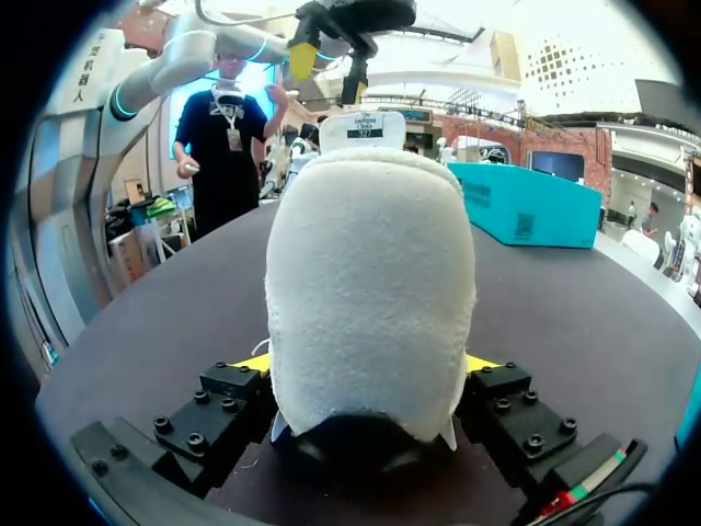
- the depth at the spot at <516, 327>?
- Roughly 16.7 centimetres.
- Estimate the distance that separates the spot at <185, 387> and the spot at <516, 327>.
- Roughly 26.7 centimetres.
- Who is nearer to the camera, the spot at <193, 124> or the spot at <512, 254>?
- The spot at <512, 254>.
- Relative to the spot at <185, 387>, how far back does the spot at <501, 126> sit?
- Roughly 503.3 centimetres.
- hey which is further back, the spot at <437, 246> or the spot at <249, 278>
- The spot at <249, 278>.
